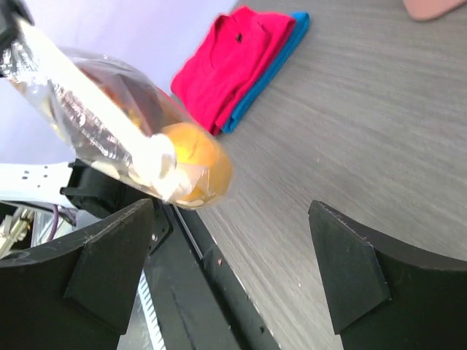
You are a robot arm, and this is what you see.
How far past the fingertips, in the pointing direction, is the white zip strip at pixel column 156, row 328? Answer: 10 mm
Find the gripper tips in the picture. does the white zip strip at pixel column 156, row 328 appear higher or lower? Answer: lower
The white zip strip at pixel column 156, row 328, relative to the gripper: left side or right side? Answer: left
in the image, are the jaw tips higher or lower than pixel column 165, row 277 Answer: higher
